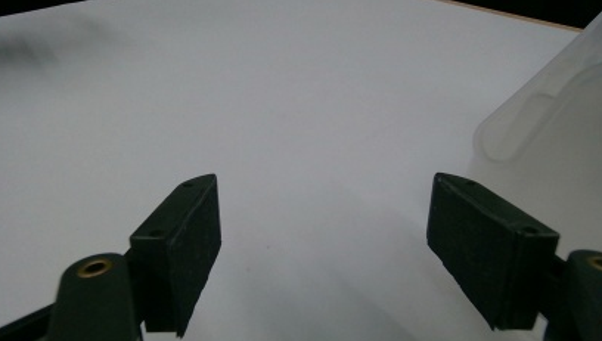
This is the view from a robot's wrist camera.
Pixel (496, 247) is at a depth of 71 mm.
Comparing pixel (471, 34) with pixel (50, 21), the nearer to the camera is pixel (471, 34).
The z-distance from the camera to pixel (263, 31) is 325 mm.
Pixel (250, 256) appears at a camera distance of 139 mm.
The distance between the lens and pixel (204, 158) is 186 mm.
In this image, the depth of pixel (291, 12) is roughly 363 mm.
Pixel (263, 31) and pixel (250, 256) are 257 mm apart.
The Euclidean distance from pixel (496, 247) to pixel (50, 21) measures 482 mm.
